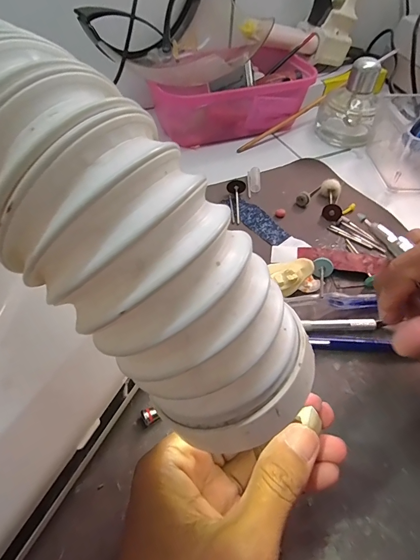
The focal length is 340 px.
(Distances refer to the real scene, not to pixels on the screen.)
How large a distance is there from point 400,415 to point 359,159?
30.0cm

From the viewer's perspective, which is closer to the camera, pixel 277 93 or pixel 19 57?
pixel 19 57

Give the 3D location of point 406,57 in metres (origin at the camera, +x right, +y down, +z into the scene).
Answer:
(0.269, -0.304, 0.460)

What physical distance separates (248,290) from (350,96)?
38.8 centimetres

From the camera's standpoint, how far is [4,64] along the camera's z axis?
7.9 centimetres

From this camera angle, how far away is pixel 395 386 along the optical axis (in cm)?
22.0

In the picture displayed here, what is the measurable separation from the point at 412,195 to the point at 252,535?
1.167 feet

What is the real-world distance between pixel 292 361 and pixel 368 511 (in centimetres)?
13.1

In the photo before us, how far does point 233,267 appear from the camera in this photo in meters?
0.09

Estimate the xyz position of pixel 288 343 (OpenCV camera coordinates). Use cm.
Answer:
(2.6, 2.1, 11.0)

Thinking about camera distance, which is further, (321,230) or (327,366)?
(321,230)

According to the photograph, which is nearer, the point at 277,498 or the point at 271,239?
the point at 277,498

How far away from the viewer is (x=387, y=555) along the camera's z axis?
6.57 inches

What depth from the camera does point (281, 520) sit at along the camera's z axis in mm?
123

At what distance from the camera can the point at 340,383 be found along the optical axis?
0.22m

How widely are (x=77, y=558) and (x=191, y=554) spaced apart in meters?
0.08

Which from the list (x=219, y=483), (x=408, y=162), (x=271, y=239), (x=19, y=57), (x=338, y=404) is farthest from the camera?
(x=408, y=162)

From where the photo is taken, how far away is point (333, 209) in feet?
1.03

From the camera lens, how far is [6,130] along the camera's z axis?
0.236 feet

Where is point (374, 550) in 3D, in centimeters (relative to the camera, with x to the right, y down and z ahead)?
(8.2, 13.5, 16.8)

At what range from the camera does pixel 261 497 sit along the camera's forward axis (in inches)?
4.99

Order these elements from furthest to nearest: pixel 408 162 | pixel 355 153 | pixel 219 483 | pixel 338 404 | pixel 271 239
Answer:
pixel 355 153
pixel 408 162
pixel 271 239
pixel 338 404
pixel 219 483

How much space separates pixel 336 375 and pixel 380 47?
22.55 inches
